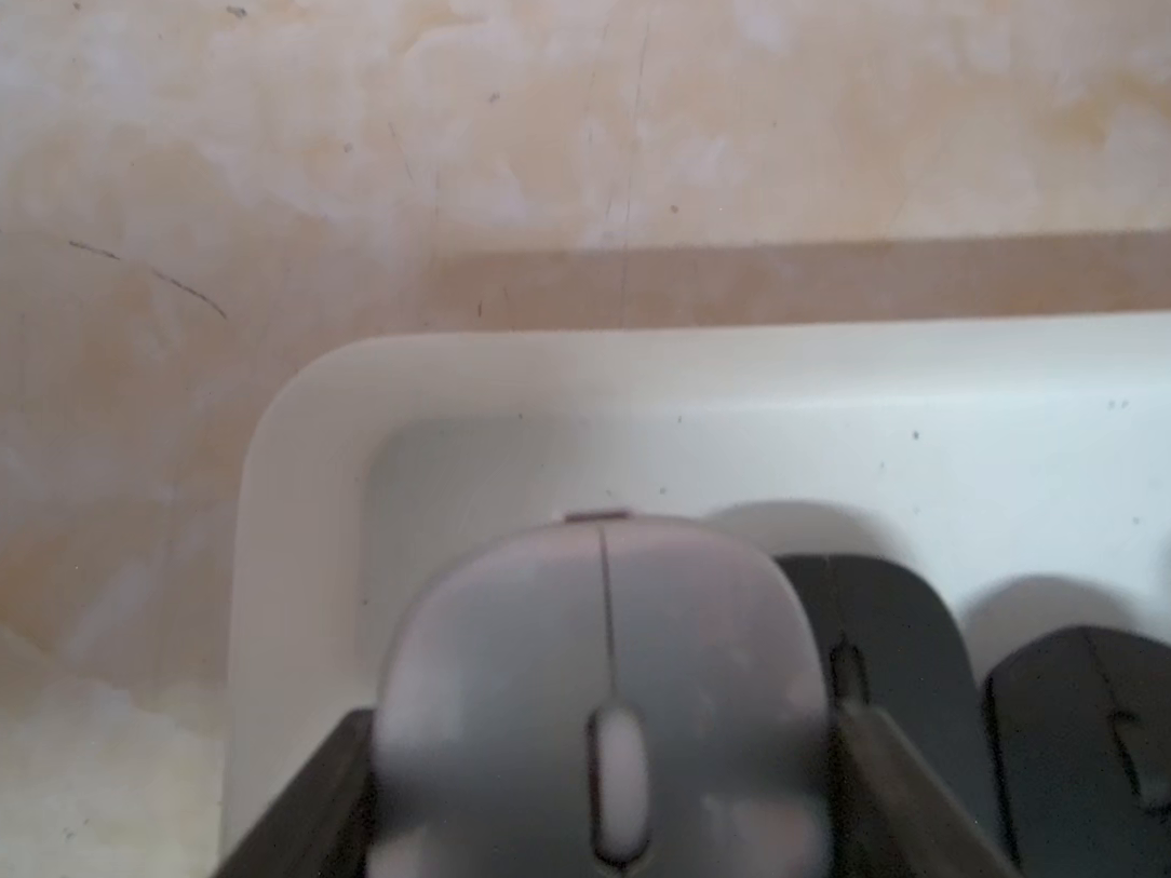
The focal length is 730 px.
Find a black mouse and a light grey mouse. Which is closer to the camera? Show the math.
Black mouse: at (1153, 853), depth ~ 13.8 cm
Light grey mouse: at (599, 853), depth ~ 7.3 cm
Depths: 7.3 < 13.8
Closer to the camera: light grey mouse
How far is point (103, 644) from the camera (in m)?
0.171
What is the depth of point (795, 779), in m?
0.081
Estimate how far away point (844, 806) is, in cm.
8.6
